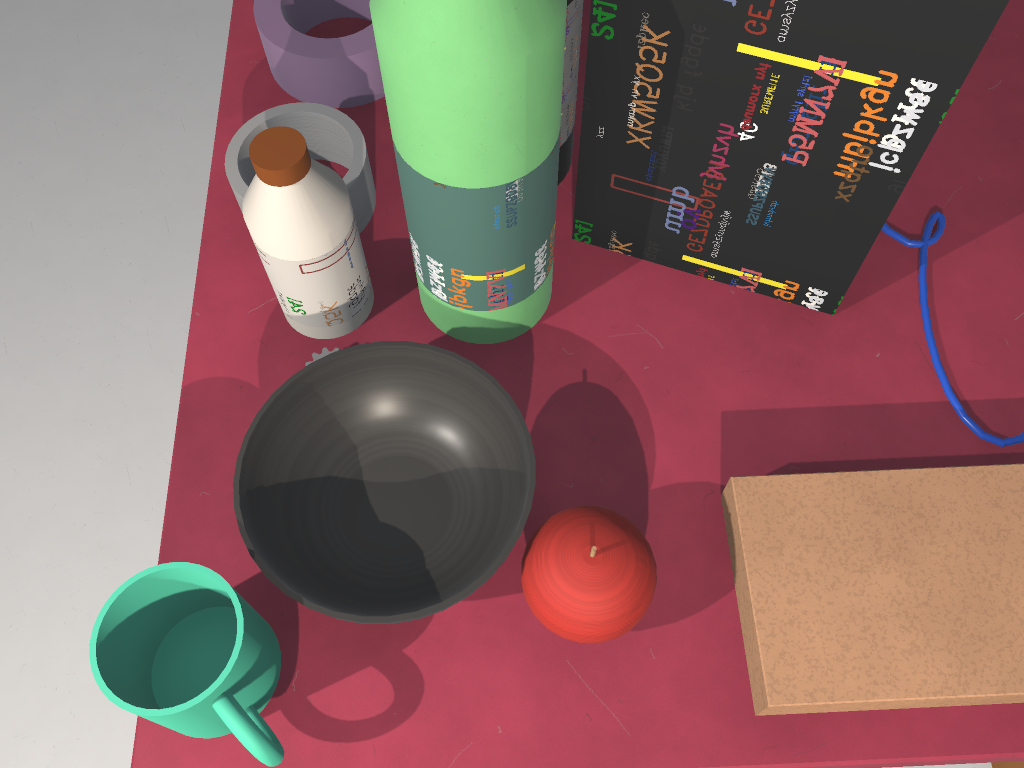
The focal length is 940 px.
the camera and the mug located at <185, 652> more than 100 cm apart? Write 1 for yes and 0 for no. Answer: 0
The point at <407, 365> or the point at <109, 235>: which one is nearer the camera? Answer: point at <407, 365>
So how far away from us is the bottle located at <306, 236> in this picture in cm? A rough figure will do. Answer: 52
